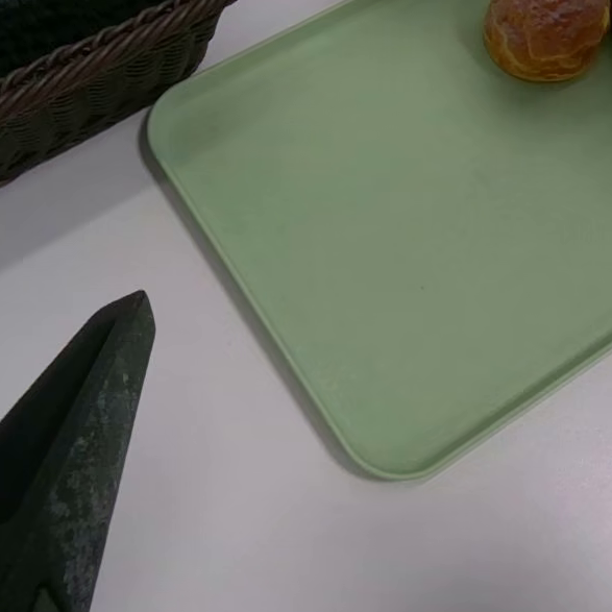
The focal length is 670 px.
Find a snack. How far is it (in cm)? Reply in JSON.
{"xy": [548, 14], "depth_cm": 37.8}
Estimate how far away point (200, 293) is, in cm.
37.8
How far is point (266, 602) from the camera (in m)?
0.335
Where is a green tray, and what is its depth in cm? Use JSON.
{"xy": [456, 215], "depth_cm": 39.5}
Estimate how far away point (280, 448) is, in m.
0.356
